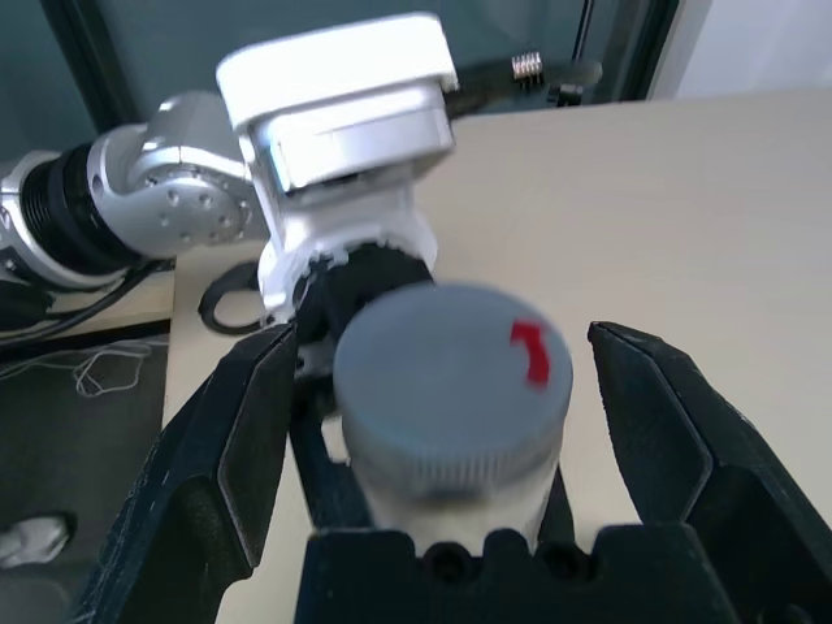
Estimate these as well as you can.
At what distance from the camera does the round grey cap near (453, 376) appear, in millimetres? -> The depth is 106 millimetres.
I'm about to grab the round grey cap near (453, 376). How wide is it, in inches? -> About 1.9 inches across.
